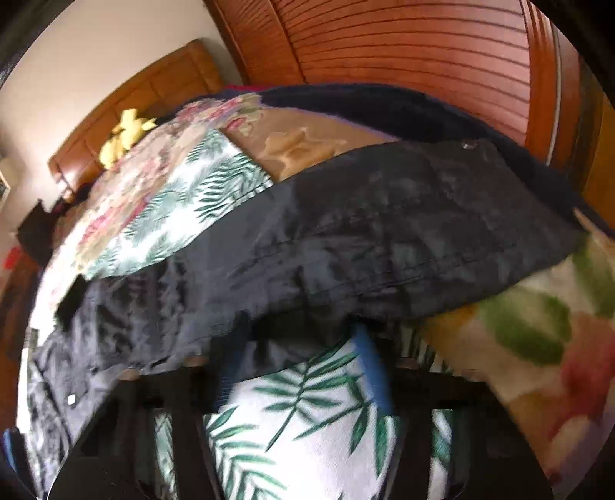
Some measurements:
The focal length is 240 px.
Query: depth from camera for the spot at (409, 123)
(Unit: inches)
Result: 7.8
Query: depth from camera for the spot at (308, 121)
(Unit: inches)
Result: 10.6
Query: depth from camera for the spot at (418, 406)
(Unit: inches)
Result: 2.2
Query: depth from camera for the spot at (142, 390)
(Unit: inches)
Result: 2.3
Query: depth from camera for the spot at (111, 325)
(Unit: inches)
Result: 6.6
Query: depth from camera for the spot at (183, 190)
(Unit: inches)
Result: 13.2
